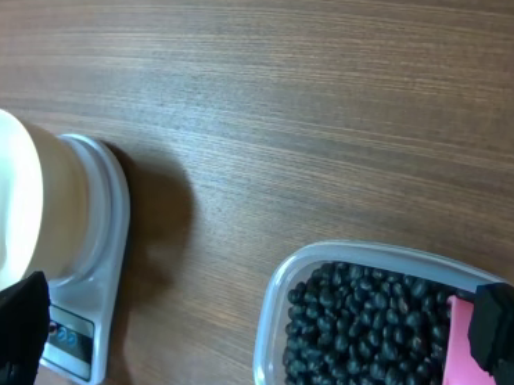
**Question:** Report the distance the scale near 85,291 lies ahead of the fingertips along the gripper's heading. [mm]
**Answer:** About 234 mm.

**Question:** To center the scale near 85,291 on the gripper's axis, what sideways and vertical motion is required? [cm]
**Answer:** Left 16.4 cm and down 21.9 cm.

